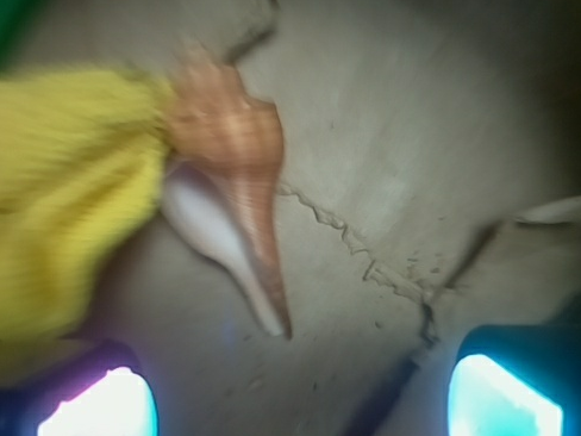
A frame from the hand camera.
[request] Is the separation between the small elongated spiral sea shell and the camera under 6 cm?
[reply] No
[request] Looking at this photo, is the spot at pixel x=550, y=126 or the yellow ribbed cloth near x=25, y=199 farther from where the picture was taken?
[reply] spot at pixel x=550, y=126
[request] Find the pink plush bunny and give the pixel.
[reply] Not found
